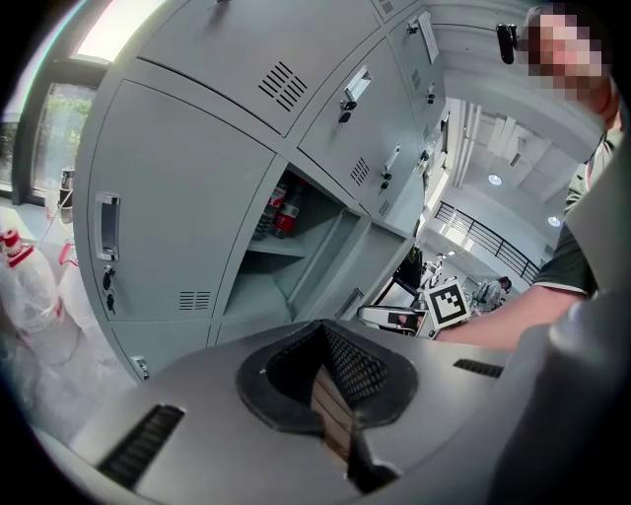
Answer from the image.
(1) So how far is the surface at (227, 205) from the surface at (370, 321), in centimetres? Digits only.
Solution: 33.1
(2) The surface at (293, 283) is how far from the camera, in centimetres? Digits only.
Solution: 56.6
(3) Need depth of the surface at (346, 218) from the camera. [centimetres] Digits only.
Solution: 46.5
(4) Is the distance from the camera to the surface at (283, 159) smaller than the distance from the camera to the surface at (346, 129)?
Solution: yes
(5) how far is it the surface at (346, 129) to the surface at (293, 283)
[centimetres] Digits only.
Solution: 52.0
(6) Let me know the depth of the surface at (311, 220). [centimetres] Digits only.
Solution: 54.4
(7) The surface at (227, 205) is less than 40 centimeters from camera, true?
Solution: yes
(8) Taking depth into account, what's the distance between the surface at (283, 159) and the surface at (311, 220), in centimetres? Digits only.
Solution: 30.8
